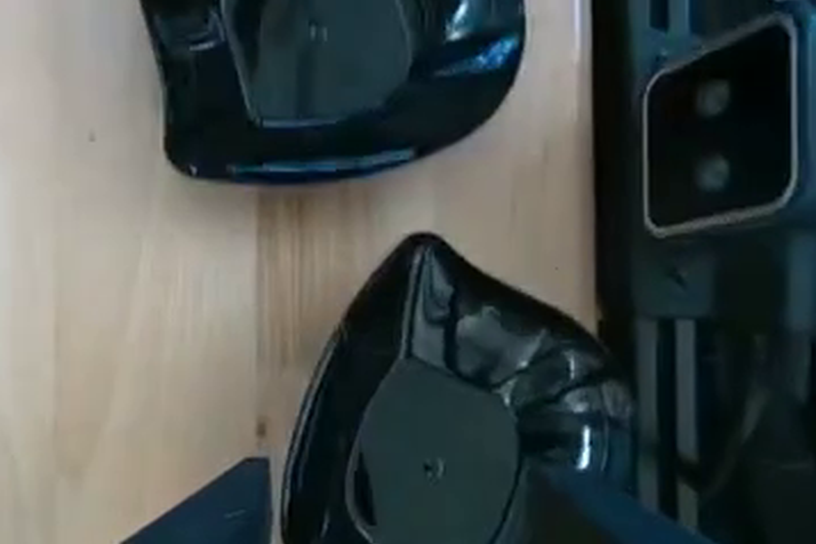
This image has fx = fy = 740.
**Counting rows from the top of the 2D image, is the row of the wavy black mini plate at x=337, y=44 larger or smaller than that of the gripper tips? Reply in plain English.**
The row number is smaller for the wavy black mini plate at x=337, y=44.

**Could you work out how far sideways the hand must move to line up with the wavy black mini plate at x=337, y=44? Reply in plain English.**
The horizontal offset in the image from the tool tip to the wavy black mini plate at x=337, y=44 is 0.4cm to the left.

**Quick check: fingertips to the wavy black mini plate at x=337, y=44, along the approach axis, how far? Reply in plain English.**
Only counting the approach direction, the wavy black mini plate at x=337, y=44 is forward of the fingertip plane by 6.0cm.

